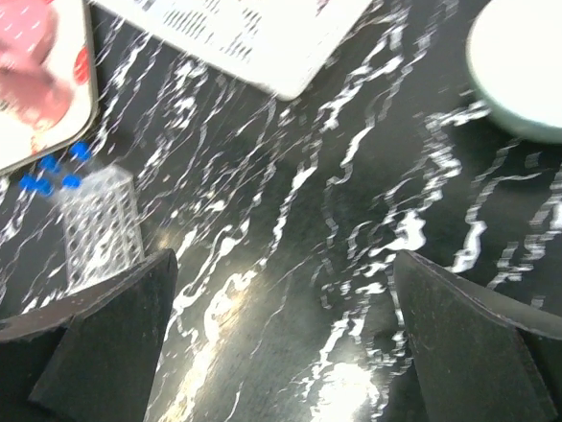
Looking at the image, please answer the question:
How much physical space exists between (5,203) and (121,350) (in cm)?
54.3

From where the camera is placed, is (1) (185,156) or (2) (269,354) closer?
(2) (269,354)

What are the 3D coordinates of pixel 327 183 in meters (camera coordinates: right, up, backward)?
(0.049, 0.029, -0.394)

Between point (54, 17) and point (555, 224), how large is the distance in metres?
0.731

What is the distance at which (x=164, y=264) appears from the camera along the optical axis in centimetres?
13.4

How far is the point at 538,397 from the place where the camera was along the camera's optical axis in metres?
0.062

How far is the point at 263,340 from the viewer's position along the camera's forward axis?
366 mm

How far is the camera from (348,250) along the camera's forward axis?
36.7 centimetres

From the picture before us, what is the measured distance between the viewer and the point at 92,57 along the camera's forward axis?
21.69 inches

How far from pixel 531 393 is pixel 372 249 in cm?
30.0

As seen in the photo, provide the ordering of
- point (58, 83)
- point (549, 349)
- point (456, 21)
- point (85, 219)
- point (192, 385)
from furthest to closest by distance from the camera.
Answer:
point (58, 83)
point (85, 219)
point (456, 21)
point (192, 385)
point (549, 349)

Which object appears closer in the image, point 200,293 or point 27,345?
point 27,345

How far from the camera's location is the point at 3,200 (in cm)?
52.4

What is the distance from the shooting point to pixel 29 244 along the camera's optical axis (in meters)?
0.487

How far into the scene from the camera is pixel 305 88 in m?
0.436

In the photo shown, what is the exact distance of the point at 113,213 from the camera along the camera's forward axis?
458 millimetres

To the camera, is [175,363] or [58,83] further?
[58,83]

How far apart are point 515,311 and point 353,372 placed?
11.01 inches

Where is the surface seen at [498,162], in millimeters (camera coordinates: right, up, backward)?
(207, 46, -351)

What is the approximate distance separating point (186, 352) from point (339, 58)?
14.42 inches

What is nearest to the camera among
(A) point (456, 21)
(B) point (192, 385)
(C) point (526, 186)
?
(C) point (526, 186)

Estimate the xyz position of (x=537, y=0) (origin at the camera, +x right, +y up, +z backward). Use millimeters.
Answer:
(228, 187, -324)

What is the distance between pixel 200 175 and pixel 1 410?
0.391 m
